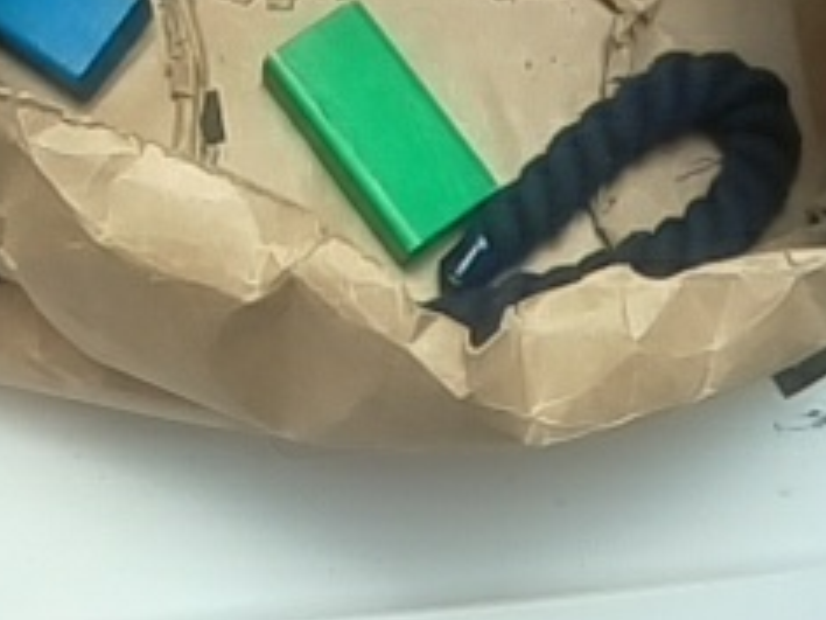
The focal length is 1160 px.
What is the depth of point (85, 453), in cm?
30.1
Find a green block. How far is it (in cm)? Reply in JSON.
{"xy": [386, 131], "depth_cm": 29.3}
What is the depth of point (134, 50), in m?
0.307
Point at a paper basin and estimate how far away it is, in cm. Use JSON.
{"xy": [260, 310], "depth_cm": 20.1}
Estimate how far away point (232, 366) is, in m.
0.215
